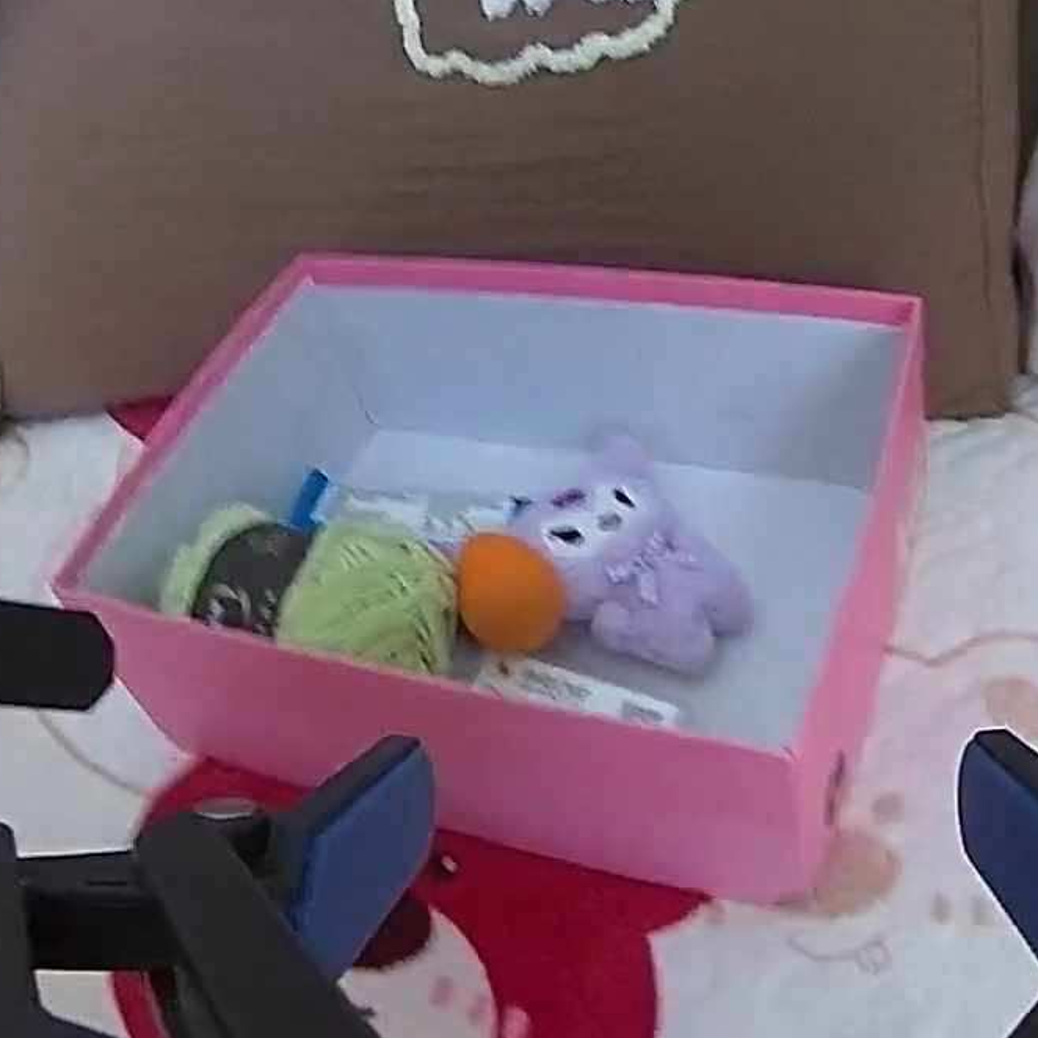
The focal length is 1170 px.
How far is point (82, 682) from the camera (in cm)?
16.9
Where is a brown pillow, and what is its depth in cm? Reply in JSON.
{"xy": [246, 47], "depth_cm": 52.9}
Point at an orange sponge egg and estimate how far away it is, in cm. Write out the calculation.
Location: (508, 585)
Edges: (510, 535), (510, 656)
Size in pixels = 656 - 535 = 121 px
Physical size ~ 4.5 cm
Distance = focal length * physical size / size in pixels = 1170 * 4.5 / 121 = 43.5 cm
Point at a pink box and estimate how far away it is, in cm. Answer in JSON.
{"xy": [377, 373], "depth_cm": 55.6}
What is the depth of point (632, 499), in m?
0.485
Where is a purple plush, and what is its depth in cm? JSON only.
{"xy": [656, 593], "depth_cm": 44.7}
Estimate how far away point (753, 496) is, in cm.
52.1
